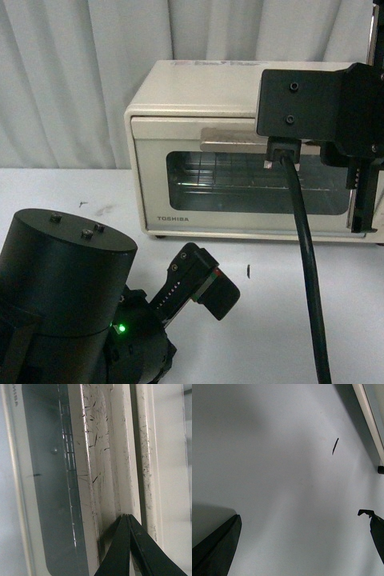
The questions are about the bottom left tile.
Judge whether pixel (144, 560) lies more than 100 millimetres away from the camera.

No.

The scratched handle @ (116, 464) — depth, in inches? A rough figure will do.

4

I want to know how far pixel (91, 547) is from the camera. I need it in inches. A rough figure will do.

4

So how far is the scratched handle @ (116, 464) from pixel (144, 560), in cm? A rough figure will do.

5

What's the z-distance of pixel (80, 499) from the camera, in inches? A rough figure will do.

4

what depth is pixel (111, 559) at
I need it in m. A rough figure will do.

0.06

